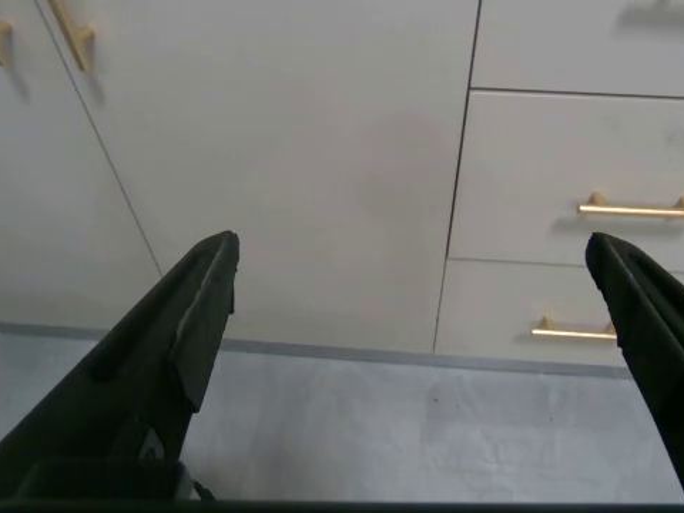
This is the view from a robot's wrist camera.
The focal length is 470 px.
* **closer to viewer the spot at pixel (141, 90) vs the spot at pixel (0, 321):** spot at pixel (141, 90)
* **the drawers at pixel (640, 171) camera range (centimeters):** 43.2
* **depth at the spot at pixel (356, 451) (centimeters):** 69.5
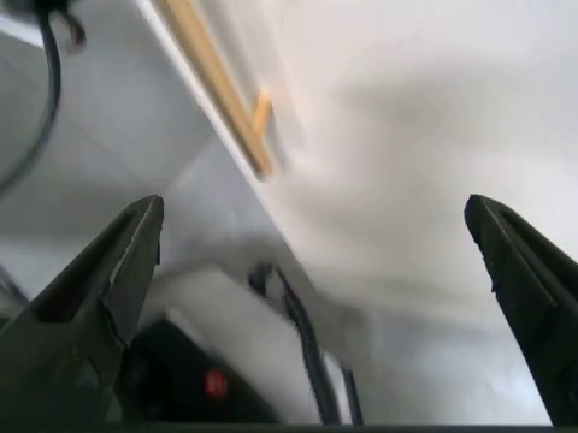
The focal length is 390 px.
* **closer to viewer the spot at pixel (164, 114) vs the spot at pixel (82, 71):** spot at pixel (82, 71)
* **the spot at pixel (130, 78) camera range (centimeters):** 67.6
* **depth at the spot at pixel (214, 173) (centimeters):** 90.9
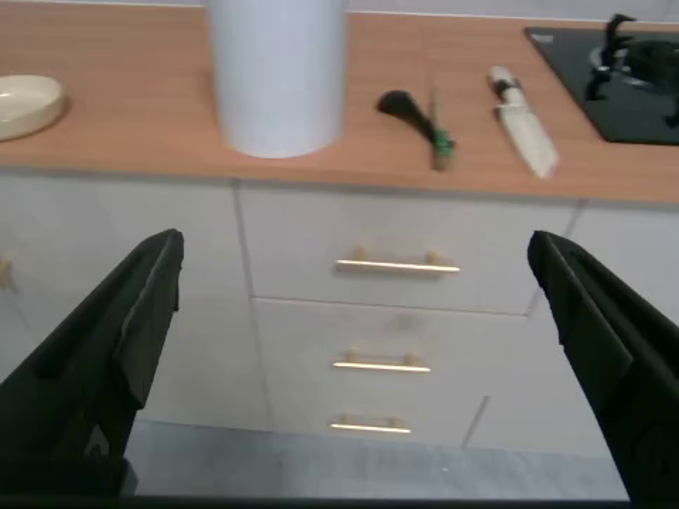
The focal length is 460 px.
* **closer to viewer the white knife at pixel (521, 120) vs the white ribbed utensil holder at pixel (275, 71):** white ribbed utensil holder
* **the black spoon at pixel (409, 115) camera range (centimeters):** 53.9
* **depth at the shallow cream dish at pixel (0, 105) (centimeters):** 55.0
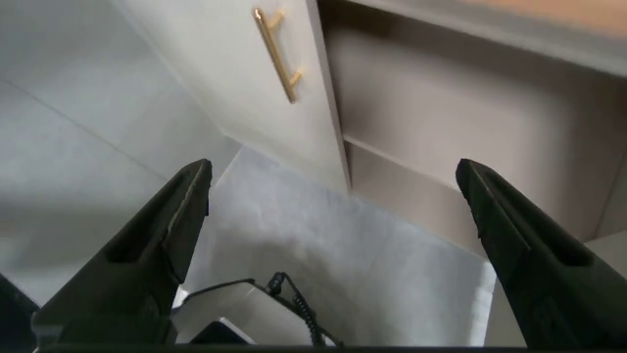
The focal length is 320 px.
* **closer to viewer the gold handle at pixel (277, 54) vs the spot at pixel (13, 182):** gold handle at pixel (277, 54)
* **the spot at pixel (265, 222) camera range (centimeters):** 97.4
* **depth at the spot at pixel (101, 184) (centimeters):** 66.0
